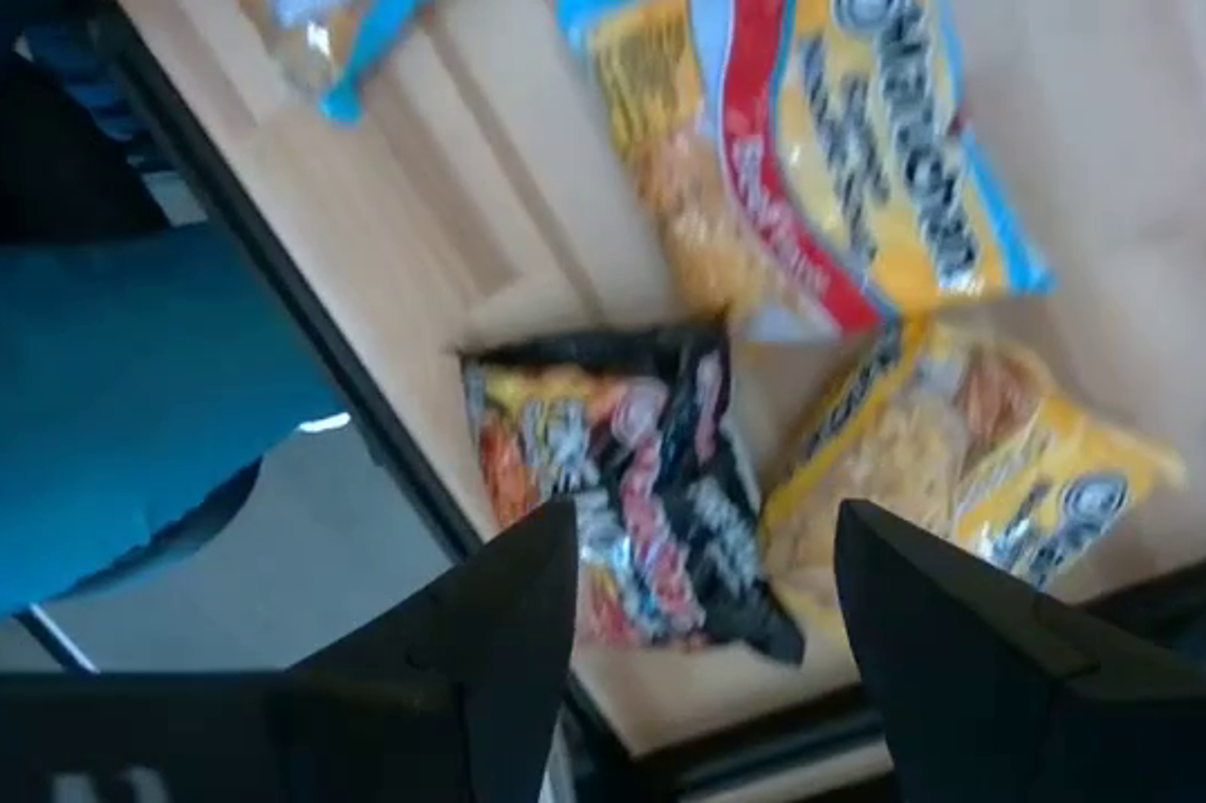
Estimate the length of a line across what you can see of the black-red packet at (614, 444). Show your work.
Real span: about 11.8 cm
Edge pixels: (585, 331), (666, 644)
Span in pixels = sqrt((666 - 585)^2 + (644 - 331)^2) = 323 px
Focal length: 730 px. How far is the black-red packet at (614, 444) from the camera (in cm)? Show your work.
Depth = focal length * real span / span in pixels = 730 * 11.8 / 323 = 26.7 cm
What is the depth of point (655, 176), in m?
0.235
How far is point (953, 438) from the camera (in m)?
0.240
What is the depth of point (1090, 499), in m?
0.250
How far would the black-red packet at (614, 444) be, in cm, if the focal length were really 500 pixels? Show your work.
Depth = focal length * real span / span in pixels = 500 * 11.8 / 323 = 18.3 cm
